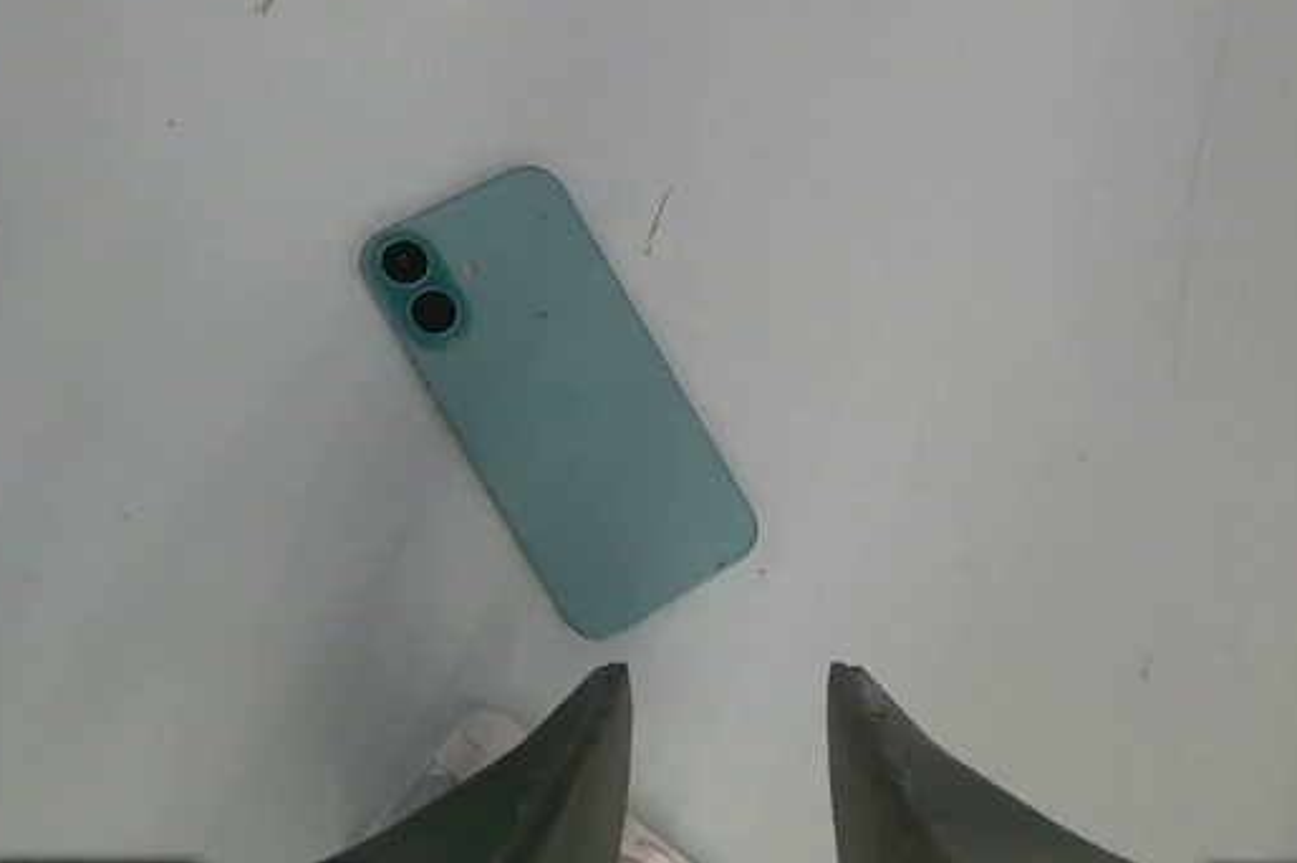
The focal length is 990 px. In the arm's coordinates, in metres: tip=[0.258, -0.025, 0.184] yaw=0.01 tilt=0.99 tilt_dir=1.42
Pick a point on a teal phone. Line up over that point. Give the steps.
Teal phone: at (508, 309)
Where the gripper would land: (608, 653)
Gap right in the image ≈ -0.034 m
Gap up in the image ≈ 0.110 m
Image right, in the arm's axes = (cos(yaw), sin(yaw)) = (cos(0.01), sin(0.01)) = (1.000, 0.010)
Image up, in the arm's axes = (-sin(yaw), cos(yaw)) = (-0.010, 1.000)
Move = gap right · image right + gap up · image up = -0.034 · (1.000, 0.010) + 0.110 · (-0.010, 1.000) = (-0.035, 0.110) m
New position = tip + move = (0.258, -0.025) + (-0.035, 0.110) = (0.223, 0.085) m
Distance to move = √((-0.035)² + 0.110²) = 0.115 m
Lined up to begin with (within 0.02 m)? 0.115 ≥ 0.02, so no
